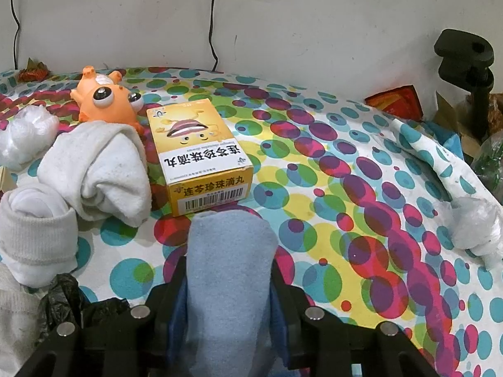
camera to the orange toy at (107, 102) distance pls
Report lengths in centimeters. about 16.7 centimeters
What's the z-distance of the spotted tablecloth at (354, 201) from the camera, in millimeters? about 172 millimeters
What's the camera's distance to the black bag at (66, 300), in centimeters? about 8.4 centimeters
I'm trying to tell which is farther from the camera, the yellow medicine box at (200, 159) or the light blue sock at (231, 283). the yellow medicine box
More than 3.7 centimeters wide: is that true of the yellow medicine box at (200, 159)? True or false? true
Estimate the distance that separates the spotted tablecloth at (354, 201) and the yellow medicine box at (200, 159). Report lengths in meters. about 0.117 meters
